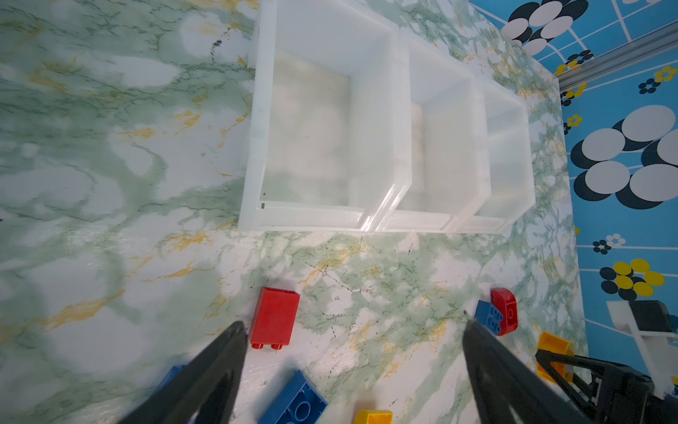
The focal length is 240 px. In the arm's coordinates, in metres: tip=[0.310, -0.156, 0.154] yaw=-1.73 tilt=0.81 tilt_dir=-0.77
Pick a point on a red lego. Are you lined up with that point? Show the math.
Red lego: at (279, 302)
Spot straight below the gripper: (268, 282)
Gap right in the picture ≈ 0.006 m
Gap up in the picture ≈ -0.014 m
Picture right, in the arm's axes = (cos(yaw), sin(yaw)) = (cos(-1.73), sin(-1.73)) = (-0.159, -0.987)
Picture up, in the arm's axes = (-sin(yaw), cos(yaw)) = (0.987, -0.159)
Move = gap right · picture right + gap up · picture up = 0.006 · (-0.159, -0.987) + (-0.014) · (0.987, -0.159) = (-0.015, -0.004) m
Goal = tip + move = (0.310, -0.156) + (-0.015, -0.004) = (0.295, -0.160) m
Distance to move = √((-0.015)² + (-0.004)²) = 0.016 m
Lined up (within 0.02 m)? 0.016 < 0.02, so yes
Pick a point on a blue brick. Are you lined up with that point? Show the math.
Blue brick: at (297, 405)
Spot straight below the gripper: (268, 282)
Gap right in the picture ≈ 0.023 m
Gap up in the picture ≈ -0.089 m
Picture right, in the arm's axes = (cos(yaw), sin(yaw)) = (cos(-1.73), sin(-1.73)) = (-0.159, -0.987)
Picture up, in the arm's axes = (-sin(yaw), cos(yaw)) = (0.987, -0.159)
Move = gap right · picture right + gap up · picture up = 0.023 · (-0.159, -0.987) + (-0.089) · (0.987, -0.159) = (-0.091, -0.009) m
Goal = tip + move = (0.310, -0.156) + (-0.091, -0.009) = (0.219, -0.165) m
Distance to move = √((-0.091)² + (-0.009)²) = 0.091 m
Lined up (within 0.02 m)? 0.091 ≥ 0.02, so no
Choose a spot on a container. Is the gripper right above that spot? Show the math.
Container: at (328, 175)
Spot straight below the gripper: (268, 282)
Gap right in the picture ≈ 0.055 m
Gap up in the picture ≈ 0.099 m
Picture right, in the arm's axes = (cos(yaw), sin(yaw)) = (cos(-1.73), sin(-1.73)) = (-0.159, -0.987)
Picture up, in the arm's axes = (-sin(yaw), cos(yaw)) = (0.987, -0.159)
Move = gap right · picture right + gap up · picture up = 0.055 · (-0.159, -0.987) + 0.099 · (0.987, -0.159) = (0.089, -0.070) m
Goal = tip + move = (0.310, -0.156) + (0.089, -0.070) = (0.399, -0.226) m
Distance to move = √(0.089² + (-0.070)²) = 0.113 m
Lined up (within 0.02 m)? 0.113 ≥ 0.02, so no
